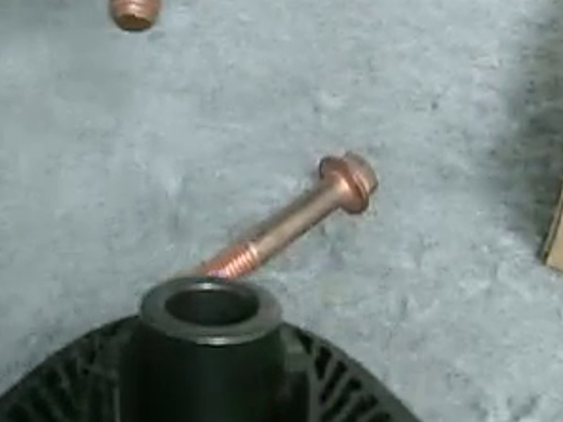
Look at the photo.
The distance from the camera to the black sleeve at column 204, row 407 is one hundred ten millimetres.
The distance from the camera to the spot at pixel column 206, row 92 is three hundred eleven millimetres.
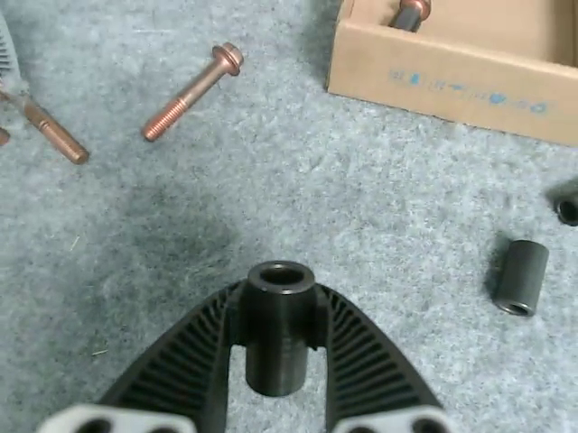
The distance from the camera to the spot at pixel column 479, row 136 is two hundred thirty-nine millimetres.
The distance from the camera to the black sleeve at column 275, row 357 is one hundred fourteen millimetres.
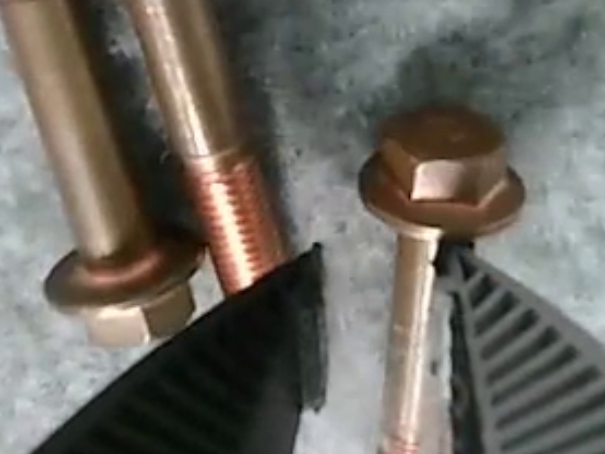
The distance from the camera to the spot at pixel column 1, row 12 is one hundred fourteen millimetres.
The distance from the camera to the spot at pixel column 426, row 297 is one hundred thirty-two millimetres.
